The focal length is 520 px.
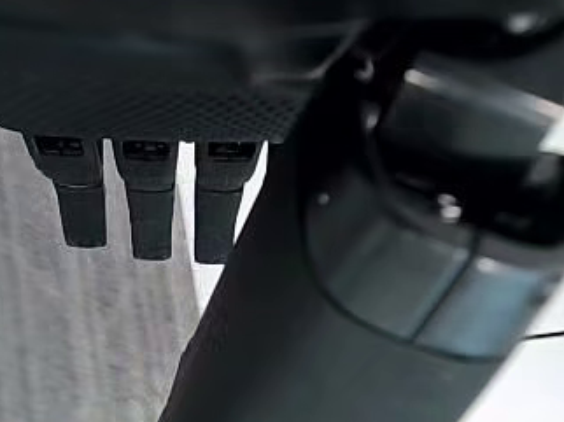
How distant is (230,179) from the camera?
0.448 feet

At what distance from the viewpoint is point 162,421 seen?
0.233ft

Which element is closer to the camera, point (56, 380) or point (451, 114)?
point (451, 114)

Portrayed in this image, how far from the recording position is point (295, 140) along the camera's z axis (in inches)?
2.27

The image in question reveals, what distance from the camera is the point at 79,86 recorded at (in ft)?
0.220

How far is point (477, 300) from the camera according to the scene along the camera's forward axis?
5.2 centimetres

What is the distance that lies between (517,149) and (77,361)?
0.579 meters

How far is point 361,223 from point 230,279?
1.9 centimetres

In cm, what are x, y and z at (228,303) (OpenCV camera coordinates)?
(-0.6, 1.1, 6.1)

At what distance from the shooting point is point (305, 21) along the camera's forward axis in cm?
5.4

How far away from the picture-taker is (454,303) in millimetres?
52

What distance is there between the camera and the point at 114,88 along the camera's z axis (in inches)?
2.69

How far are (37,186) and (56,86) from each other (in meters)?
0.584

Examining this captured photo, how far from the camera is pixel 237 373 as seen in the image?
0.194 ft

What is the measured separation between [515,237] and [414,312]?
0.036 ft

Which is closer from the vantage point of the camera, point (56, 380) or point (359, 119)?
point (359, 119)

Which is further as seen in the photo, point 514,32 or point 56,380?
point 56,380

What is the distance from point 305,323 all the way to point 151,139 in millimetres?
47

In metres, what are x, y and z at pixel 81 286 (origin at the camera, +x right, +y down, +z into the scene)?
(-0.233, 0.085, 0.579)

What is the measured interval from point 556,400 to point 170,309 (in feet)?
1.411

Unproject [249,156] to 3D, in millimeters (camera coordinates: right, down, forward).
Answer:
(-8, -12, 125)
